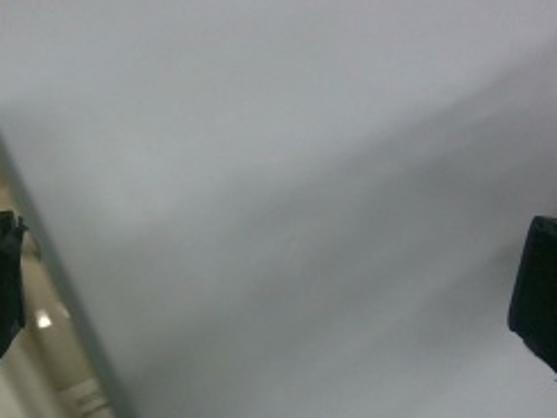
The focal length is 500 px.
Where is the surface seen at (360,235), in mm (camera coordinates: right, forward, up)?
(43, 271, -14)

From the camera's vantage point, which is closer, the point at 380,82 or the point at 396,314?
the point at 396,314

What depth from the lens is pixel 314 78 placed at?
31.4cm

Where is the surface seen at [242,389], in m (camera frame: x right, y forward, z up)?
(-0.018, 0.232, -0.085)

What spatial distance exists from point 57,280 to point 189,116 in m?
0.12

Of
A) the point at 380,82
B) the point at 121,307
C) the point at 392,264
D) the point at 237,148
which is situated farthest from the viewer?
the point at 380,82

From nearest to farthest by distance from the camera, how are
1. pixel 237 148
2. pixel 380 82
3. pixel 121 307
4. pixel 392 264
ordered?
1. pixel 121 307
2. pixel 392 264
3. pixel 237 148
4. pixel 380 82

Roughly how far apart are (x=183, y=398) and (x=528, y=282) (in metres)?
0.18

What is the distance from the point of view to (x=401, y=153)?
0.968 feet

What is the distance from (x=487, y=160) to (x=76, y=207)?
0.23 meters

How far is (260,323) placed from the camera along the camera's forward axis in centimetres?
24.6

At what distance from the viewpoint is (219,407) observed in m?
0.23

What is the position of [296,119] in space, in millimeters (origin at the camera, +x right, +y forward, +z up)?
(10, 300, 54)

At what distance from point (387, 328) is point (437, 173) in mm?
95

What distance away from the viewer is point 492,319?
0.843 feet

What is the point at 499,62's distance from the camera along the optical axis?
32.9cm

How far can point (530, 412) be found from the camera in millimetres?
240

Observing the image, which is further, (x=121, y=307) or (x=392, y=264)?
(x=392, y=264)

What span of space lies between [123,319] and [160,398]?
1.69 inches

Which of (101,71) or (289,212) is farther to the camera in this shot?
(101,71)

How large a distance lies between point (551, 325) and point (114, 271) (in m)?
0.21

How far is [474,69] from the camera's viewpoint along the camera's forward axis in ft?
1.07

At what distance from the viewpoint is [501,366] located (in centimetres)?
24.7
